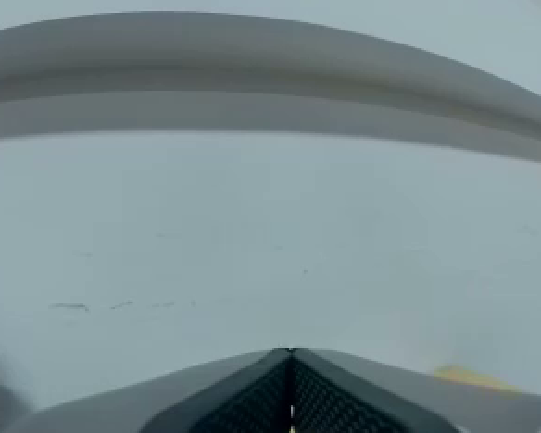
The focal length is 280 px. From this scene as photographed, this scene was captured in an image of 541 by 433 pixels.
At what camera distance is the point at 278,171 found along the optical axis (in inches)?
23.84

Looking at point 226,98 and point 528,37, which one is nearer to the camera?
point 226,98

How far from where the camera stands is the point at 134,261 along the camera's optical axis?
51.7 cm

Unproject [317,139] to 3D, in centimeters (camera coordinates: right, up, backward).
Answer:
(10.9, 18.2, -63.7)

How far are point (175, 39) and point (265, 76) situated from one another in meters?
0.23

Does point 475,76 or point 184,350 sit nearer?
point 184,350

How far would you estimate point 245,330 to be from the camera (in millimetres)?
527

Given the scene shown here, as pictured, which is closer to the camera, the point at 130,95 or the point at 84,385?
the point at 84,385

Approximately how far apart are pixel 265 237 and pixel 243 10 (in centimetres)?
45.1

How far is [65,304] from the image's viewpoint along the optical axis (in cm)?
47.6

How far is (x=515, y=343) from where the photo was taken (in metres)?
0.64

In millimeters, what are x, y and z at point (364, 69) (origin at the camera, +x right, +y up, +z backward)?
(227, 370, -624)

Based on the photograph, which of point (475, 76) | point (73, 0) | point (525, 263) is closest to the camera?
point (73, 0)

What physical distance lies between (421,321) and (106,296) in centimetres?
69.7

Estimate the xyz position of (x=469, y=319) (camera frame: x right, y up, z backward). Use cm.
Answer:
(53.6, -28.3, -62.3)

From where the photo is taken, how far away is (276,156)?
0.61m

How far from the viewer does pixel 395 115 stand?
69.7 cm

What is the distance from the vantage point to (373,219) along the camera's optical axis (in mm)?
623

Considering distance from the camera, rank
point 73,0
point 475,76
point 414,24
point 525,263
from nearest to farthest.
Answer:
point 73,0, point 414,24, point 475,76, point 525,263

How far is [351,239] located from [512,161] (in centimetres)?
73.5

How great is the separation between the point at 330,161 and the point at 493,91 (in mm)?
592

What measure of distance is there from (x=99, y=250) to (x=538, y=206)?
1347 millimetres

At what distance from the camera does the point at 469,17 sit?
0.62 meters
